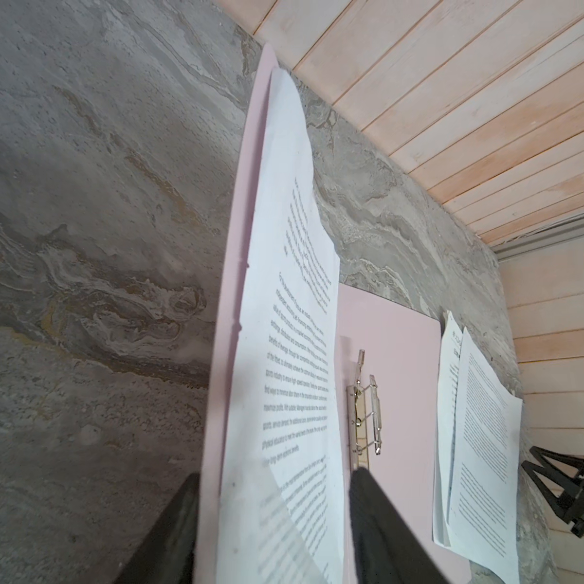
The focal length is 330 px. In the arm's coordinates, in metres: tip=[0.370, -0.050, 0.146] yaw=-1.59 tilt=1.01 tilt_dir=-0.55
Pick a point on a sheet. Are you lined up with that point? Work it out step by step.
Sheet: pixel (282, 500)
Spot straight below the gripper: (128, 462)
Offset right in the image ≈ 0.028 m
Offset up in the image ≈ -0.008 m
Image right, in the arm's axes = (cos(yaw), sin(yaw)) = (cos(-1.59), sin(-1.59)) = (-0.019, -1.000)
Image up, in the arm's axes = (-sin(yaw), cos(yaw)) = (1.000, -0.019)
Move = offset right * image right + offset up * image up = 0.028 * (-0.019, -1.000) + (-0.008) * (1.000, -0.019) = (-0.009, -0.028) m
Target = tip + move = (0.370, -0.050) + (-0.009, -0.028) = (0.361, -0.078) m
Distance to move = sqrt((-0.009)^2 + (-0.028)^2) = 0.029 m
Lined up (within 0.02 m)? 0.029 >= 0.02, so no
